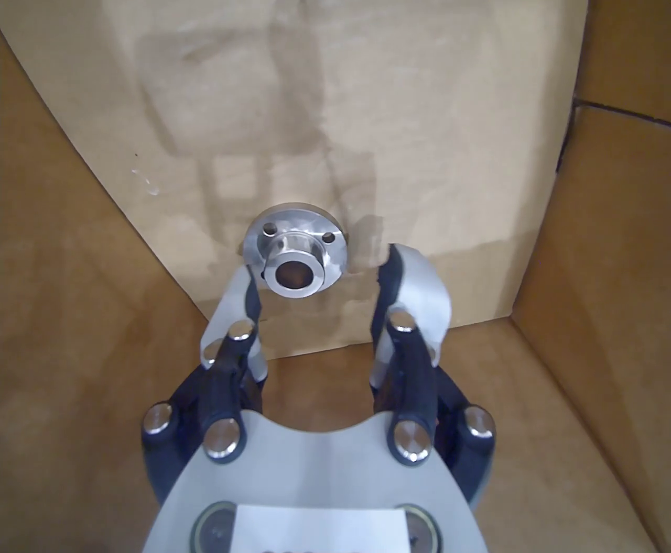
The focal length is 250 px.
Query: Tell me the distance from the viewpoint to the round metal flange @ column 293, row 257. In cm, please.
Result: 11.7 centimeters.
Query: Tell me the distance from the viewpoint to the spot at column 546, row 184. In cm, please.
Result: 11.8 centimeters.
Query: Tell me the distance from the viewpoint to the spot at column 366, row 363. In cm, please.
Result: 18.4 centimeters.
Query: Tell me the distance from the viewpoint to the spot at column 73, row 120. In cm, please.
Result: 9.2 centimeters.
Query: Tell me the distance from the viewpoint to the spot at column 299, row 362. In cm, please.
Result: 19.6 centimeters.
Query: Tell me the distance from the viewpoint to the spot at column 173, row 361. In cm, please.
Result: 13.9 centimeters.
